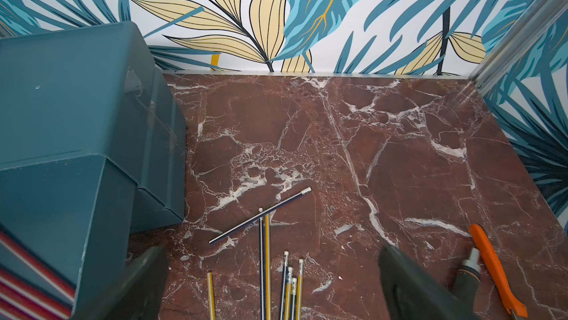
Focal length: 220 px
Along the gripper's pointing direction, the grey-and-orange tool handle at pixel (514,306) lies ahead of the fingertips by 11.0 cm.
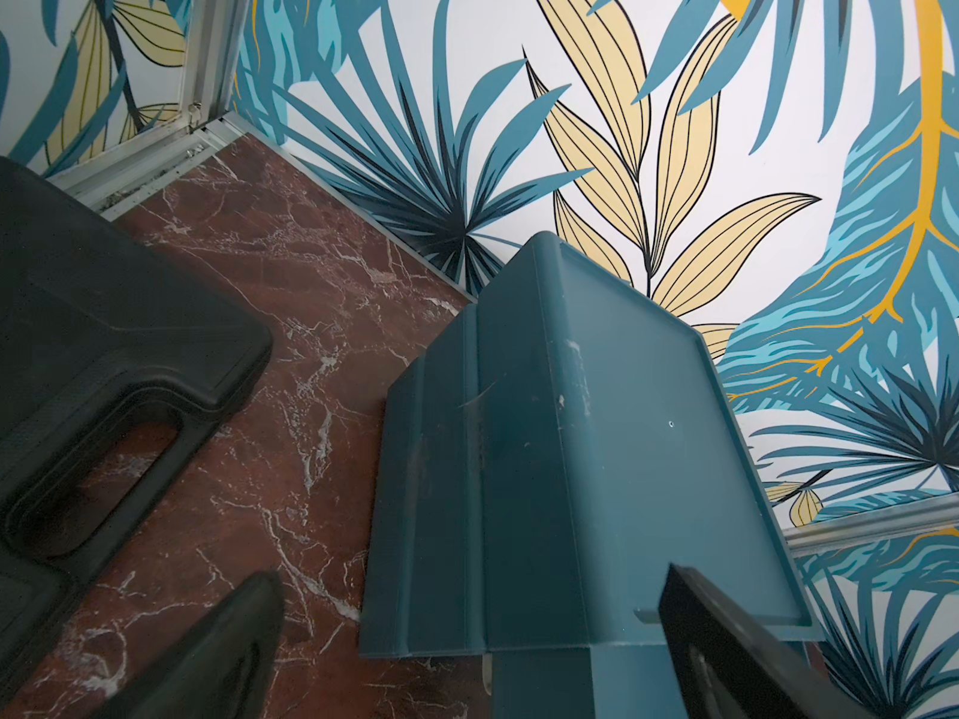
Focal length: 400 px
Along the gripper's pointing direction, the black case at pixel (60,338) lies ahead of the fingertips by 13.3 cm.
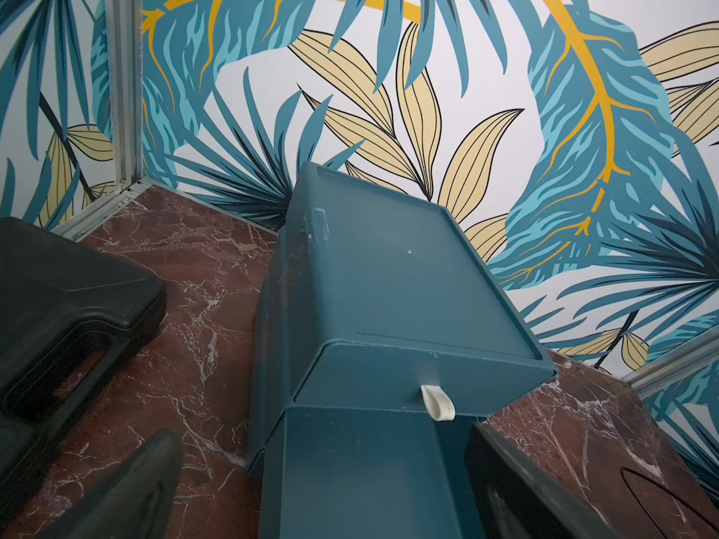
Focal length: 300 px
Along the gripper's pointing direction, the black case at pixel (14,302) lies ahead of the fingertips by 16.4 cm.
